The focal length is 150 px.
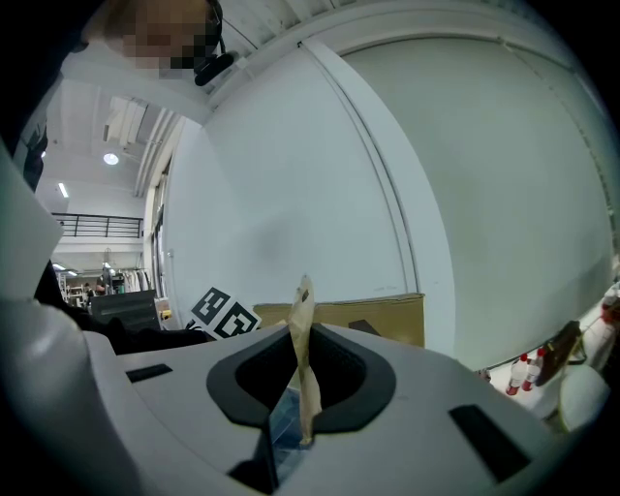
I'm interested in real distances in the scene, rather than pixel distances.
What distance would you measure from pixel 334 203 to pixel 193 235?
43.20 inches

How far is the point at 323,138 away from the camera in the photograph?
490mm

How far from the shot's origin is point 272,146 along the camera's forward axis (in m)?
0.601

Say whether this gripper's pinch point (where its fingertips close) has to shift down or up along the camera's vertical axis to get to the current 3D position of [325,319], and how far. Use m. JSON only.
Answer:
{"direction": "down", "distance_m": 0.166}

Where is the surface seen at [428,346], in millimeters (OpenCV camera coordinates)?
(330, 269, 288)

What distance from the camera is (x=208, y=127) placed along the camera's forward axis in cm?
103.6

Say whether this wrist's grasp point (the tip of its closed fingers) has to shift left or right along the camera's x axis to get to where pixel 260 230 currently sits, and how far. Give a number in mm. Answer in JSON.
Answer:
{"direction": "left", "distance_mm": 201}

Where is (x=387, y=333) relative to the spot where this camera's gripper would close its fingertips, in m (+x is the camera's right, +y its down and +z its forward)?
(0.221, 0.179, 0.230)

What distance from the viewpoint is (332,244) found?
462 mm

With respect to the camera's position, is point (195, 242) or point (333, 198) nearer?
point (333, 198)

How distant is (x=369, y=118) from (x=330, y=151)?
7.20 inches

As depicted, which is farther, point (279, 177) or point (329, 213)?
point (279, 177)

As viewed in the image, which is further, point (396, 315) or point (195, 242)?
point (195, 242)

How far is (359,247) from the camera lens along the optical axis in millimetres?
422

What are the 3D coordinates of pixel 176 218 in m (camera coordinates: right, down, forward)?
(-1.399, -0.319, 1.226)

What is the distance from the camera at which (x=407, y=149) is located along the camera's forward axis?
1.092ft

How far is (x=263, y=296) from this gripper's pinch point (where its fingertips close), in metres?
0.535

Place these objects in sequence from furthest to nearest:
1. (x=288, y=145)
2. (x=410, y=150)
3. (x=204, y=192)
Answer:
1. (x=204, y=192)
2. (x=288, y=145)
3. (x=410, y=150)

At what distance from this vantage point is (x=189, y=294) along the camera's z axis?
1.006 metres

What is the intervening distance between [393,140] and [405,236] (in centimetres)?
29.9

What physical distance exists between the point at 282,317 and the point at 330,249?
308 mm

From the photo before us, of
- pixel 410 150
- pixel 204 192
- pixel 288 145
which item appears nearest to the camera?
pixel 410 150

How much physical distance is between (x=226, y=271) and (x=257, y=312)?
302 millimetres

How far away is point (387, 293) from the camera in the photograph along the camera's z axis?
37.5 cm

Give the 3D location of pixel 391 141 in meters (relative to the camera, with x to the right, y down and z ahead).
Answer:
(0.256, -0.327, 0.354)

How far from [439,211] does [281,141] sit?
2.201 ft

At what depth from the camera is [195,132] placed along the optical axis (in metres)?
1.264
